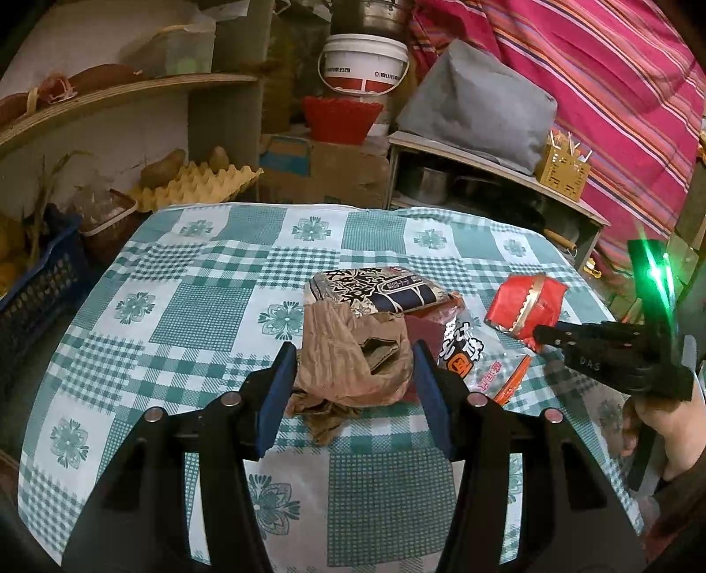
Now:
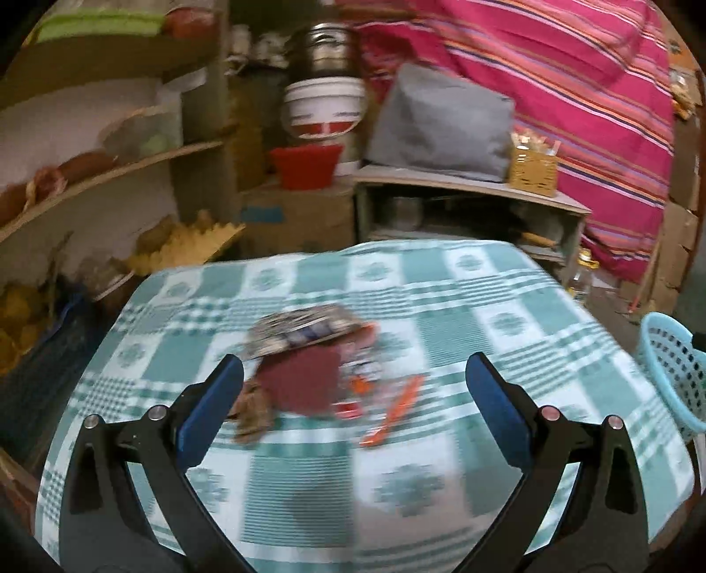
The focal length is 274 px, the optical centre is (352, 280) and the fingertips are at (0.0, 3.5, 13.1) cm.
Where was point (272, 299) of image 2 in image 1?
[321, 253]
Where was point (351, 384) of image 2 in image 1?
[453, 363]
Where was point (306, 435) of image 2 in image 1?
[396, 424]
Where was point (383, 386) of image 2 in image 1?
[481, 366]
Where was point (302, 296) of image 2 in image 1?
[357, 254]
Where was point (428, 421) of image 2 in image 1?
[514, 405]
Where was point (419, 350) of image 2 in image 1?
[490, 329]
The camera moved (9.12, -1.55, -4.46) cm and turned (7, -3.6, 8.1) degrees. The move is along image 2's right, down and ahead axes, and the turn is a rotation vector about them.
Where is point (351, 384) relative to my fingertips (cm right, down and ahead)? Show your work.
Match in image 1: (453, 363)
Lens distortion: small
With the camera's turn undone = (453, 363) rotated by (-7, 3.6, -8.1) degrees = (492, 386)
Parallax in x = 492 - 351 = 141 px
Pixels from centre = 492 - 352 = 140 px
Depth = (focal length * move right - pixels from centre * move ahead) / parallax = (274 * 9.12 - 140 * (-4.46)) / 141 = (2498.88 - (-624.4)) / 141 = 3123.28 / 141 = 22.2 cm
Right of the camera ~ -0.1 cm
Down from the camera ~ 8.9 cm
From the fingertips = (right, down, depth) - fingertips = (-0.1, 8.9, 22.2) - (0.0, 3.5, 13.1) = (-0.1, 5.4, 9.1) cm
Between the fingers? no
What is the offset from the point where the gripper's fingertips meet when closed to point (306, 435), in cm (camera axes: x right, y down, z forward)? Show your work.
Match in image 1: (396, 424)
Lens distortion: too large to triangulate
Estimated depth ~ 19.5 cm
Right of the camera ~ -3.7 cm
Down from the camera ~ 12.7 cm
From the fingertips = (right, down, depth) - fingertips = (-3.7, 12.7, 19.5) - (0.0, 3.5, 13.1) = (-3.7, 9.2, 6.4) cm
Between the fingers? no
